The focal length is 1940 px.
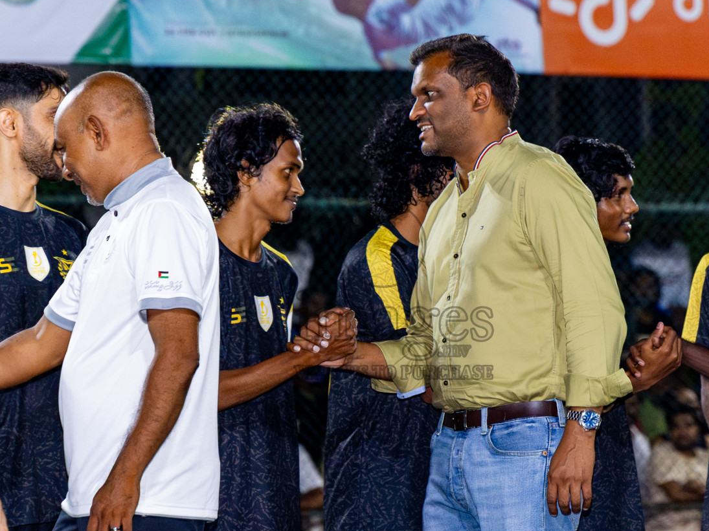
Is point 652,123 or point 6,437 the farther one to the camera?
point 652,123

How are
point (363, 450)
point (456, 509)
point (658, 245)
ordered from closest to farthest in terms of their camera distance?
point (456, 509), point (363, 450), point (658, 245)

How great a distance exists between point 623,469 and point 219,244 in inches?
61.0

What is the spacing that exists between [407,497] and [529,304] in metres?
1.45

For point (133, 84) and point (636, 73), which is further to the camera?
point (636, 73)

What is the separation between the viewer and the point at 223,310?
6.21 meters

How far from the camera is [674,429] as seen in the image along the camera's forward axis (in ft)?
44.3

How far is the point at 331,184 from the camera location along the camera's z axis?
571 inches

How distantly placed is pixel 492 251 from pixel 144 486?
4.31ft

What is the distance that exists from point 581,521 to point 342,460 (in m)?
0.94

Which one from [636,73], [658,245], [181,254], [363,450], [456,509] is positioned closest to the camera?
[181,254]

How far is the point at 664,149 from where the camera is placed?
14.7 metres

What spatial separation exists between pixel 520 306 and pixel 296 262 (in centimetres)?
842

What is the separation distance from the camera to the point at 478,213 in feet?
18.3

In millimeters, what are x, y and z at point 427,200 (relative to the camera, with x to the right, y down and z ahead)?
(270, -241, 7162)

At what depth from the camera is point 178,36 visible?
33.5 ft

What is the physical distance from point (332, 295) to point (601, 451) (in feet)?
21.5

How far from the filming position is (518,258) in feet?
17.5

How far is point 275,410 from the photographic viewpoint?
20.8 ft

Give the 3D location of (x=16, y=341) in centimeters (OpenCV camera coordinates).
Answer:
(-97, 22, 560)

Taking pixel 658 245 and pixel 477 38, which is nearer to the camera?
pixel 477 38

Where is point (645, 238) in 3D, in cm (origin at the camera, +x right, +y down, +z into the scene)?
(211, -19, 1403)

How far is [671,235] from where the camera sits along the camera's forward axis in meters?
14.0
